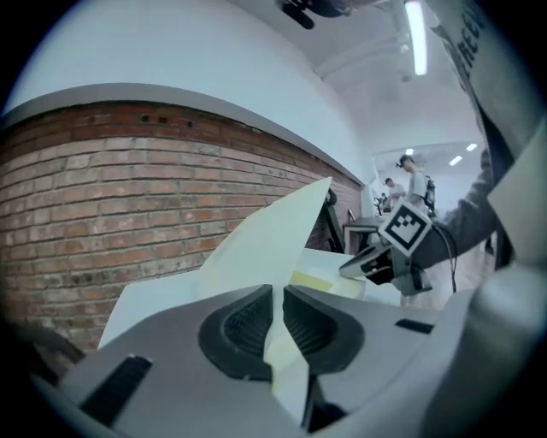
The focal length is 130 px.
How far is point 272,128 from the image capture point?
61.9 centimetres

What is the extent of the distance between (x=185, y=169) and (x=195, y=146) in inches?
4.49

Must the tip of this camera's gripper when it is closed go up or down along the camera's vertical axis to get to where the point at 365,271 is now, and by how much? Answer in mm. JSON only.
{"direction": "down", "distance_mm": 43}

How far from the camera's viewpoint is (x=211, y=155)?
493 millimetres

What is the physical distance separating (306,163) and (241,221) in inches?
29.03

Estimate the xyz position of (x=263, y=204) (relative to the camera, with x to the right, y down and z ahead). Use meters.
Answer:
(-0.063, -0.085, 0.690)

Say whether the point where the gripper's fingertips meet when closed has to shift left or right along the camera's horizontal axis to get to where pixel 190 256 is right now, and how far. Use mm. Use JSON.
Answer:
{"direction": "left", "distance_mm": 339}

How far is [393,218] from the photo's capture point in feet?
0.511

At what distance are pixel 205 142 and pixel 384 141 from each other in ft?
10.029

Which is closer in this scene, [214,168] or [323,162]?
[214,168]

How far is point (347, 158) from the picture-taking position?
138.7 cm

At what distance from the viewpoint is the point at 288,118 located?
647mm

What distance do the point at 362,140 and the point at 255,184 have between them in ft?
9.192

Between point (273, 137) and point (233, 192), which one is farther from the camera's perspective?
point (273, 137)

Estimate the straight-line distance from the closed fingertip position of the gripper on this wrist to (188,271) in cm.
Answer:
49.2

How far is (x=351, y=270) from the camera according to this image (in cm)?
22.1

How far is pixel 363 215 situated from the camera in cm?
224.9

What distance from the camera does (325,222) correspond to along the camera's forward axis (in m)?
1.180

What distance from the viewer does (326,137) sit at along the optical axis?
100.9 centimetres

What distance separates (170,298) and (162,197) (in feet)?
1.109

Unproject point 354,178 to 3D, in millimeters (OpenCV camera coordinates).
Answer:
(1203, -631, 1723)

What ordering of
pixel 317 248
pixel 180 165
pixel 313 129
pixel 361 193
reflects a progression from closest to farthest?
pixel 180 165, pixel 313 129, pixel 317 248, pixel 361 193

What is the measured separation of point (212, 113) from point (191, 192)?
40.6 cm

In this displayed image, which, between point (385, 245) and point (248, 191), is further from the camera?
point (248, 191)

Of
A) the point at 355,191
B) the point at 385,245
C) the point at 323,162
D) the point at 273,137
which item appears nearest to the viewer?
the point at 385,245

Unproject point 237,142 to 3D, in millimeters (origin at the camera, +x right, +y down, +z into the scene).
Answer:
(-193, -392, 577)

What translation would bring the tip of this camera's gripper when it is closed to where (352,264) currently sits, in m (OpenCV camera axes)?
(0.143, 0.035, 0.111)
